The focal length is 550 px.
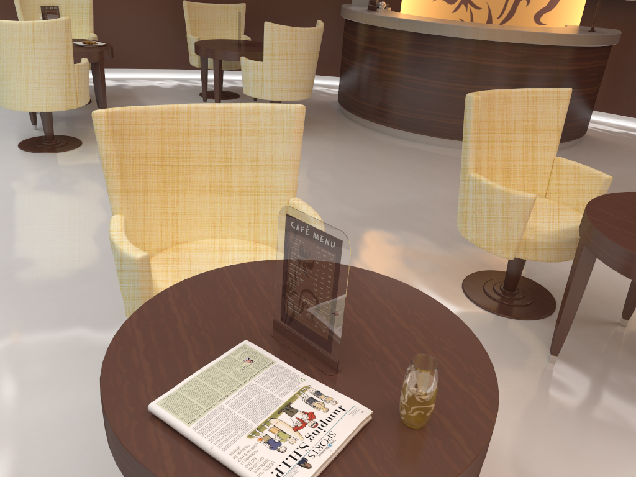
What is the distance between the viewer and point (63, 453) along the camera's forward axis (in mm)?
1786

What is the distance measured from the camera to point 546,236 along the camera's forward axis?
2464 mm

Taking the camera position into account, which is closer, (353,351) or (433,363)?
(433,363)

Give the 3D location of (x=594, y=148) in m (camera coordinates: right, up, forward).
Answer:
(2.84, 0.93, 5.66)

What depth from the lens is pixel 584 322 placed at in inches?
106

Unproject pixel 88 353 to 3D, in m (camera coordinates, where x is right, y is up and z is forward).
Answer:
(-0.93, -0.47, 2.23)

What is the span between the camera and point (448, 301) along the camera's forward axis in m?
2.79

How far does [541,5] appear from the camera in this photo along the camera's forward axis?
7326 millimetres

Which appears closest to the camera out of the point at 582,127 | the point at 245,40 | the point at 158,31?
the point at 582,127

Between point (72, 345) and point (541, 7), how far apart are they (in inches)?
289

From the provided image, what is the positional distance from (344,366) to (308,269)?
238 millimetres

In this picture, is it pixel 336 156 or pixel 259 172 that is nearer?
pixel 259 172

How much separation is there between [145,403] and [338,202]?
113 inches

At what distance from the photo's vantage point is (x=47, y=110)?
13.5ft

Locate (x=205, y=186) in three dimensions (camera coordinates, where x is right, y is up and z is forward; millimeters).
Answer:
(-437, 203, 2134)

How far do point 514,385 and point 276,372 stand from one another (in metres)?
1.44

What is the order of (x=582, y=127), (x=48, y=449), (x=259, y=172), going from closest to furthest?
(x=48, y=449) → (x=259, y=172) → (x=582, y=127)

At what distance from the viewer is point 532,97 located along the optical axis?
278 centimetres

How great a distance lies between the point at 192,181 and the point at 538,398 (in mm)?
1604

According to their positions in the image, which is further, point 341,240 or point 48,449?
point 48,449

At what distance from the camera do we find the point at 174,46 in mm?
7193

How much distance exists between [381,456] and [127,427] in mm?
475

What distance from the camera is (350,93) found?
19.2ft
